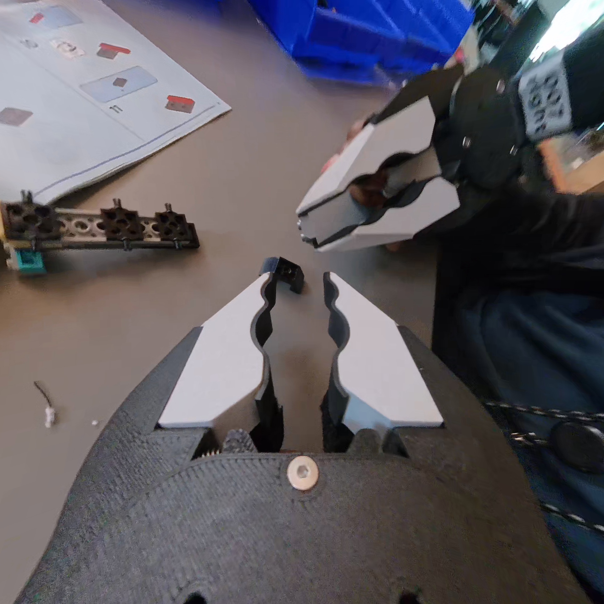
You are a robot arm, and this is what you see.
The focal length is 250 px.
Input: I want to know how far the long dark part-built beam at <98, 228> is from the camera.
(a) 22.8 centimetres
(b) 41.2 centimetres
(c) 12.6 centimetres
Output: c
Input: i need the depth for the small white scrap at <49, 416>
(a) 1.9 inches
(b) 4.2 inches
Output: b
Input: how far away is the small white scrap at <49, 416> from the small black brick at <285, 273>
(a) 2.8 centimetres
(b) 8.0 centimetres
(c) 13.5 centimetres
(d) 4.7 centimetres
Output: c
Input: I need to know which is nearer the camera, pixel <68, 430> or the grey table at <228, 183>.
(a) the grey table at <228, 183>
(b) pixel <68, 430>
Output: b
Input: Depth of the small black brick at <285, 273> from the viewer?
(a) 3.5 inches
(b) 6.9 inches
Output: b
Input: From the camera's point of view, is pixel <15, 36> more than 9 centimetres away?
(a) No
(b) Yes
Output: b
